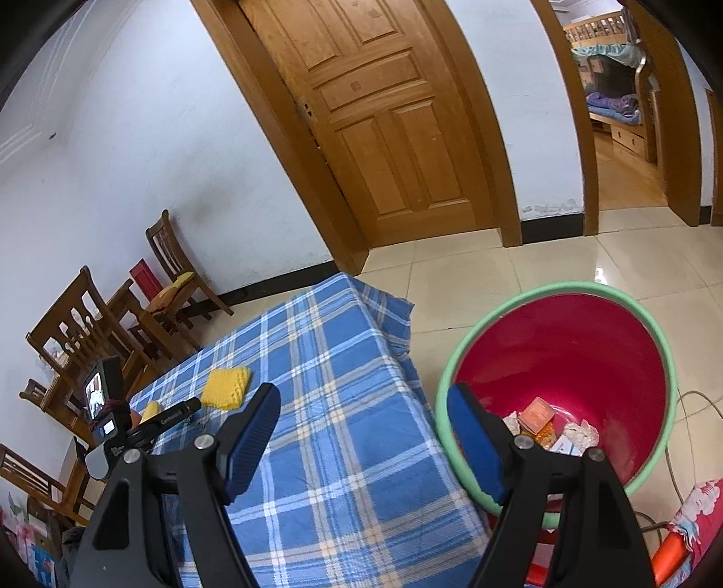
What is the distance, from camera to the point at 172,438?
11.98 inches

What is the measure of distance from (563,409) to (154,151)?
218.7 centimetres

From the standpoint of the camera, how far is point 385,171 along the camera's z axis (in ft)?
4.329

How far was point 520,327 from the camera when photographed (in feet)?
0.939

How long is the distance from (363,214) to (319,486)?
152.3cm

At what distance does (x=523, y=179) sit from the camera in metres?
0.942

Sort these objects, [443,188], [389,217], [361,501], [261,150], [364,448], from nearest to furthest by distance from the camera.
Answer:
1. [361,501]
2. [364,448]
3. [261,150]
4. [443,188]
5. [389,217]

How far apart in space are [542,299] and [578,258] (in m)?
1.034

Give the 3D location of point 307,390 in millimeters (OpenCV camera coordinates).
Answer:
(-57, 80, 281)

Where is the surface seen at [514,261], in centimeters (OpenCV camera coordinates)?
(68.4, -23.7, 110.0)

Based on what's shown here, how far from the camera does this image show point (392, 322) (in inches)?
18.49

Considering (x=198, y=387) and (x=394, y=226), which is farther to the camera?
(x=394, y=226)

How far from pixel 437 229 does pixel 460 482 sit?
1466 millimetres

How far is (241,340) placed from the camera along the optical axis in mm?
415

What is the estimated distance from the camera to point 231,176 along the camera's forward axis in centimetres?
125.0

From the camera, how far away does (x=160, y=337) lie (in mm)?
1195

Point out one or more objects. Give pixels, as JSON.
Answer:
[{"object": "red bin", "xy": [633, 362]}]

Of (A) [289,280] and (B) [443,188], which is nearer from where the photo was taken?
(B) [443,188]
